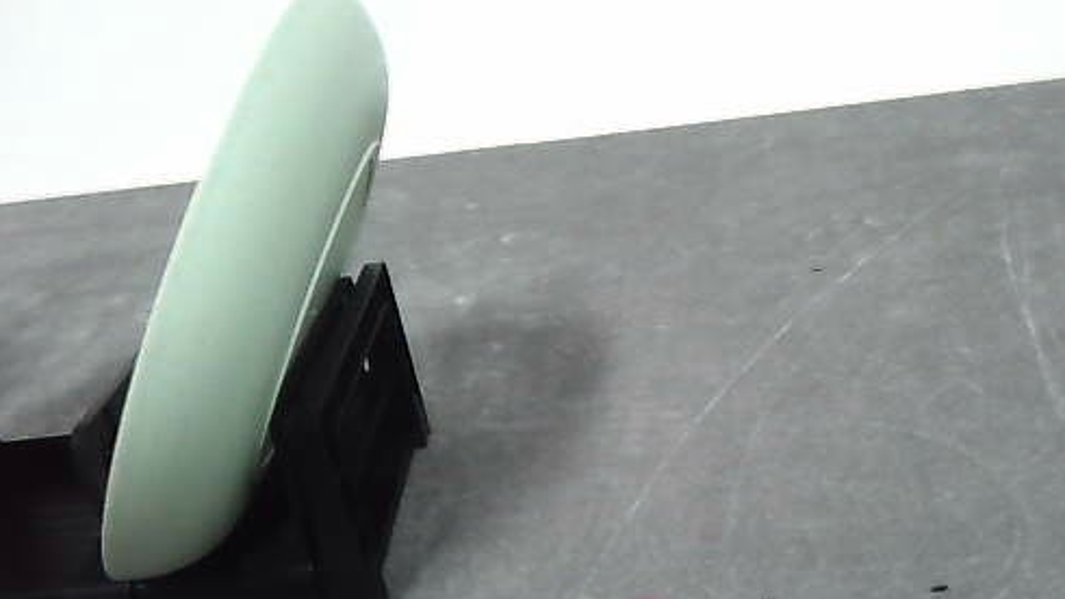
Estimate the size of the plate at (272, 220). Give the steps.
Physical size: about 17.6 cm
Edges: (126, 578), (359, 8)
Size in pixels = sqrt((359 - 126)^2 + (578 - 8)^2) = 616 px
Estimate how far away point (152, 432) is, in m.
0.234
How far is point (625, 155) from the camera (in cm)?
70.1
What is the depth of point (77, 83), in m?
0.722
